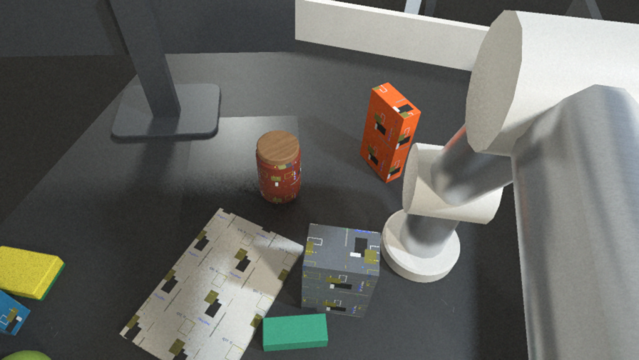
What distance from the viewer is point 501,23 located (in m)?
0.276

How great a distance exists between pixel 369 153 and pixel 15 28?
68.3 cm

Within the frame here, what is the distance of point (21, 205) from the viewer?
709 millimetres

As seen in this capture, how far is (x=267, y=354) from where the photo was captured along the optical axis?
569mm

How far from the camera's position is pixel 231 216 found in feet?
2.296

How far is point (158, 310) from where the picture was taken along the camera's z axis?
58.9 centimetres

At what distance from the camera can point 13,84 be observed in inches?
80.45

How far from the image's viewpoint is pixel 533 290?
0.203 meters

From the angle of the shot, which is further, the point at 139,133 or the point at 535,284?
the point at 139,133

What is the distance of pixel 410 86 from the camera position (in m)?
0.977

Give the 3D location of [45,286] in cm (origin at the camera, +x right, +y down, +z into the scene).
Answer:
(-42.2, 16.5, 60.4)

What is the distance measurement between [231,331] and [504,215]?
1.748ft

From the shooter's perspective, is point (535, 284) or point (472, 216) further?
point (472, 216)

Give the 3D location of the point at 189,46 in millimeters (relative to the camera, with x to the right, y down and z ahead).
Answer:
(-252, -258, 758)

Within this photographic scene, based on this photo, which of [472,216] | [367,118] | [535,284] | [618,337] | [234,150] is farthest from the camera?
[234,150]

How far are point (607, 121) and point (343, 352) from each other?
0.475m

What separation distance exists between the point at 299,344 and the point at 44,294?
40.2 cm

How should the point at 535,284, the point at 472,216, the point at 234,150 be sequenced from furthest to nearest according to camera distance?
the point at 234,150 → the point at 472,216 → the point at 535,284

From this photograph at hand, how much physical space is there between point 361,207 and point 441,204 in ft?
0.807

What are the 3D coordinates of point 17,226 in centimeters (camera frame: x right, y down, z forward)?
(-52.6, 8.1, 68.1)

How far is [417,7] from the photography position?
238.6 centimetres

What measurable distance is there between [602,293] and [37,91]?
97.81 inches
